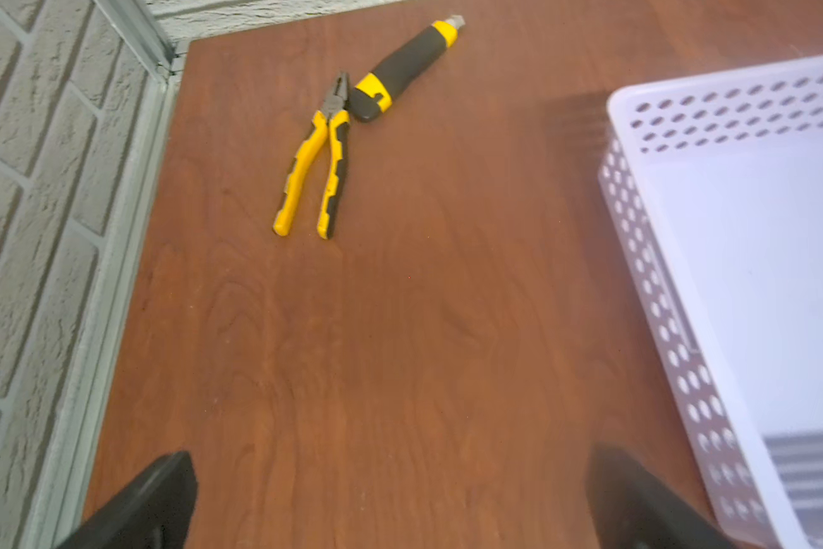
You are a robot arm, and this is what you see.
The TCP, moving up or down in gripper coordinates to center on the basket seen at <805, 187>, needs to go 36 mm down.
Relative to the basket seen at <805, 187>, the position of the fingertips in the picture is lower.
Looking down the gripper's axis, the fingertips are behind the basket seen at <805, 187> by 235 mm.
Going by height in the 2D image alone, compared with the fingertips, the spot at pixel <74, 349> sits higher.
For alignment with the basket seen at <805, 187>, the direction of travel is right.
